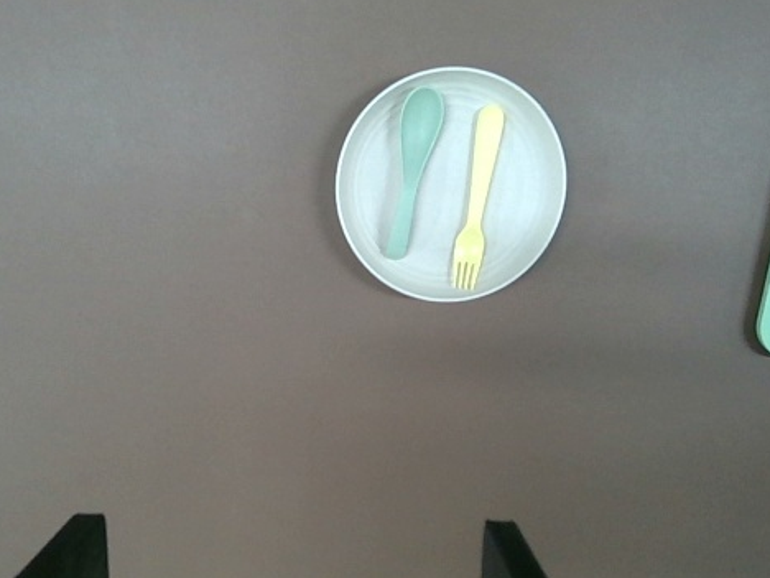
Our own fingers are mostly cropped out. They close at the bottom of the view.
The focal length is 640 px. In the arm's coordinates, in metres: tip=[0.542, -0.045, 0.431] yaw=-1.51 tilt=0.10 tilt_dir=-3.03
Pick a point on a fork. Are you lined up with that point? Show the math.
Fork: pixel (468, 257)
Where the gripper would land: (322, 296)
Error right in the picture ≈ 0.132 m
Error up in the picture ≈ 0.034 m
Picture right, in the arm's axes = (cos(yaw), sin(yaw)) = (cos(-1.51), sin(-1.51)) = (0.061, -0.998)
Picture up, in the arm's axes = (-sin(yaw), cos(yaw)) = (0.998, 0.061)
Move = error right · picture right + error up · picture up = 0.132 · (0.061, -0.998) + 0.034 · (0.998, 0.061) = (0.042, -0.130) m
Goal = tip + move = (0.542, -0.045) + (0.042, -0.130) = (0.584, -0.175) m
Distance to move = √(0.042² + (-0.130)²) = 0.137 m
Lined up (within 0.02 m)? 0.137 ≥ 0.02, so no
